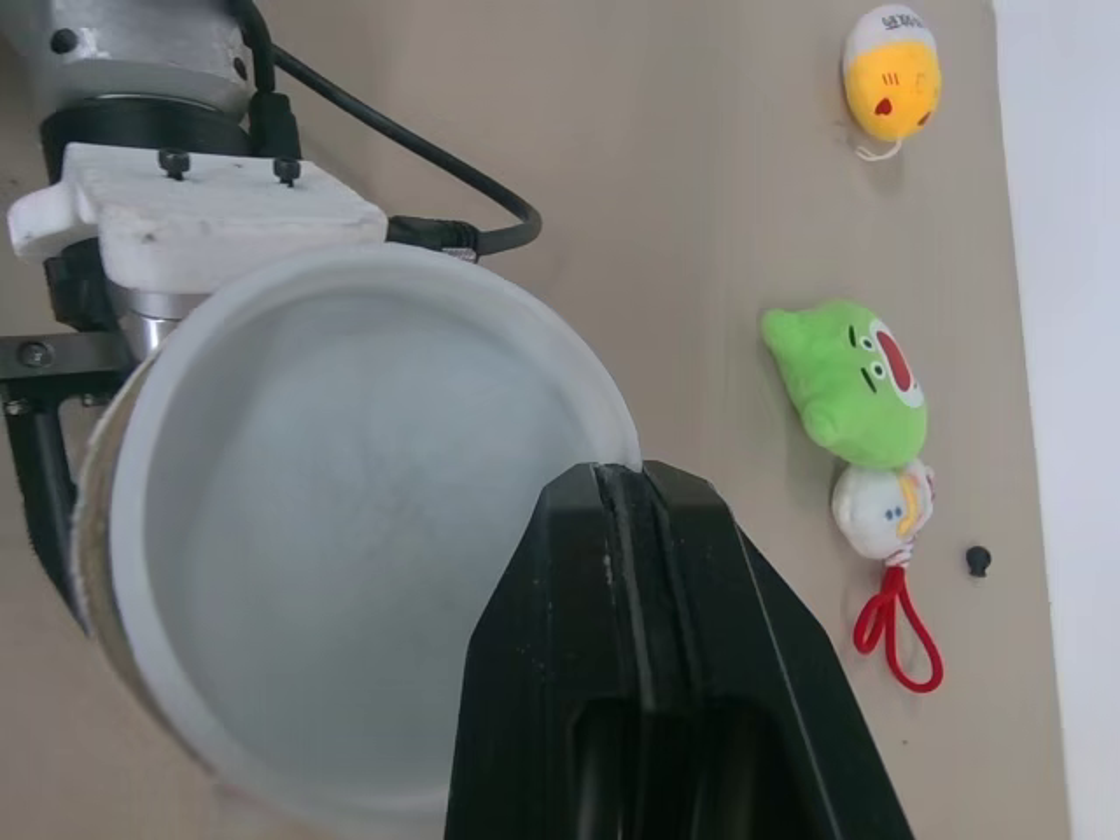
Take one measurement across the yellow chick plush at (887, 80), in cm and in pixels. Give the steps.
Actual span ≈ 6.2 cm
Edges: (844, 88), (941, 72)
Span in pixels = √((941 − 844)² + (88 − 72)²) = 98 px
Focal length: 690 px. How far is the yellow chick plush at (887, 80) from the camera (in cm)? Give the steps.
Depth = focal length × actual span / span in pixels = 690 × 6.2 / 98 = 43.7 cm
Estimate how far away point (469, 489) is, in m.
0.106
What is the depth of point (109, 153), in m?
0.146
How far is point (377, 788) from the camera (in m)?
0.087
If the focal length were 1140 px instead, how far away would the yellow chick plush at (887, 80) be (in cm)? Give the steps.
Depth = focal length × actual span / span in pixels = 1140 × 6.2 / 98 = 72.1 cm
